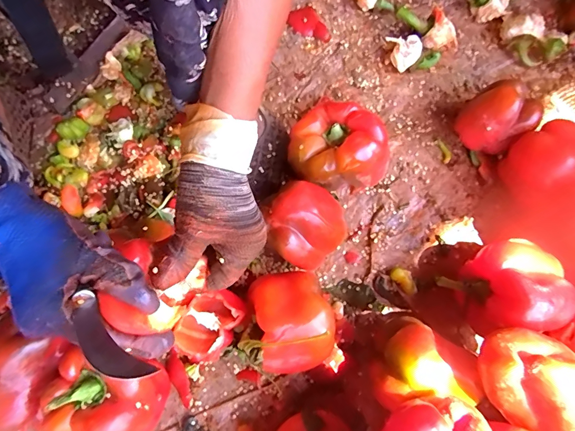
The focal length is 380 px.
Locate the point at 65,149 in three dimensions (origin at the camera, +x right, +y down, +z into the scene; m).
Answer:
(-0.280, -0.082, 0.455)

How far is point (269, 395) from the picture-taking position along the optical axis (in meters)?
0.42

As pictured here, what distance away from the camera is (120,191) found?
0.45m

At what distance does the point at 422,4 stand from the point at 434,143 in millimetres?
227

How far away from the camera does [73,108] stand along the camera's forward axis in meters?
0.49

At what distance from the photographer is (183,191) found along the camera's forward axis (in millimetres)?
259

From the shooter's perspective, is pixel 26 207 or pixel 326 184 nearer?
pixel 26 207

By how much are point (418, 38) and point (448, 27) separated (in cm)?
4.5

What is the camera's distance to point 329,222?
0.40 meters

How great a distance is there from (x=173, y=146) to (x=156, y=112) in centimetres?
6.7

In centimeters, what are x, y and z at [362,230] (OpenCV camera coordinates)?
(9.1, 1.9, 47.7)

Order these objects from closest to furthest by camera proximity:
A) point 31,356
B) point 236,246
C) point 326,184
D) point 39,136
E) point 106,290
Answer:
point 106,290 < point 236,246 < point 31,356 < point 326,184 < point 39,136

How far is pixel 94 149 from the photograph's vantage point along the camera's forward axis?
46.5cm

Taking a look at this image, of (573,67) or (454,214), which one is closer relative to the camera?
(454,214)

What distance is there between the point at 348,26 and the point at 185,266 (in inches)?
17.57

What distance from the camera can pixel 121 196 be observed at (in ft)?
1.48

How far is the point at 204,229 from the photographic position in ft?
0.84

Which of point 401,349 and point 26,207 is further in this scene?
point 401,349

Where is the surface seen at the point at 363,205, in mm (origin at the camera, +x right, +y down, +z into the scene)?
(94, -12, 487)

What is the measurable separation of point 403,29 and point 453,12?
0.09 meters

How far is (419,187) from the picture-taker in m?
0.50

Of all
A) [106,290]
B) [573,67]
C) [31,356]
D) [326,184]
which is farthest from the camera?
[573,67]

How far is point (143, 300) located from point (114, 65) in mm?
383
